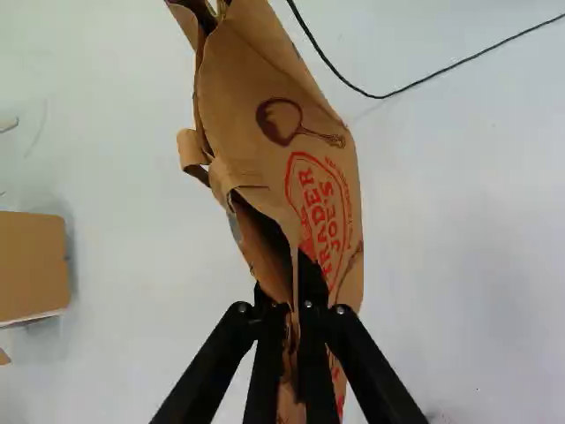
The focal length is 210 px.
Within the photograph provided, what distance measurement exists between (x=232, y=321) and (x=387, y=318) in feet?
2.56

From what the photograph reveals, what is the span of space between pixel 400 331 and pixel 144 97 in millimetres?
1605

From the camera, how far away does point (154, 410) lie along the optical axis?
2.606 ft

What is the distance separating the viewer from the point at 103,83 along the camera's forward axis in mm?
1191

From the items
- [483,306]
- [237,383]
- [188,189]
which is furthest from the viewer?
[188,189]

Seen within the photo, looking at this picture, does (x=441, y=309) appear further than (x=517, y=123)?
No

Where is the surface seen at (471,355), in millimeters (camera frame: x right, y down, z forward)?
(594, 448, 672)

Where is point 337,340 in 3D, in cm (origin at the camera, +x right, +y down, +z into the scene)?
(2.7, 7.0, 12.1)

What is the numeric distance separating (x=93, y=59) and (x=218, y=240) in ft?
4.75

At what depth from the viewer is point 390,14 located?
993mm

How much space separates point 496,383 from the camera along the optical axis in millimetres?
643

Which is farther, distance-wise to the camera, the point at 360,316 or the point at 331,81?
the point at 331,81

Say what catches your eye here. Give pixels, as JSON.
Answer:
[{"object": "crumpled bag", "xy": [274, 132]}]

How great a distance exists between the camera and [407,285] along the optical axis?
0.75 metres

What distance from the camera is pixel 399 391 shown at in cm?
8.4

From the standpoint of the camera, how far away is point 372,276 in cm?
77.4

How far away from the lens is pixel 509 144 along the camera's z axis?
2.579 feet

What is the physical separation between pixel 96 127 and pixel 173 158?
0.55m
